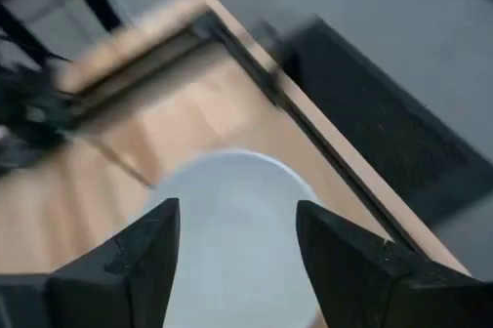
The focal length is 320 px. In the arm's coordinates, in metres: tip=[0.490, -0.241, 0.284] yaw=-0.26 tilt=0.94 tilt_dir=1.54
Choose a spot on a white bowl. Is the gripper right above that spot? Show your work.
White bowl: at (235, 226)
Going straight down, the gripper lands at: (294, 305)
Gap right in the picture ≈ -0.035 m
Gap up in the picture ≈ 0.049 m
Picture right, in the arm's axes = (cos(yaw), sin(yaw)) = (cos(-0.26), sin(-0.26)) = (0.966, -0.257)
Picture up, in the arm's axes = (-sin(yaw), cos(yaw)) = (0.257, 0.966)
Move = gap right × picture right + gap up × picture up = -0.035 × (0.966, -0.257) + 0.049 × (0.257, 0.966) = (-0.021, 0.056) m
Target = tip + move = (0.490, -0.241) + (-0.021, 0.056) = (0.469, -0.185) m
Length of the move = √((-0.021)² + 0.056²) = 0.060 m
Lined up (within 0.02 m)? 0.060 ≥ 0.02, so no
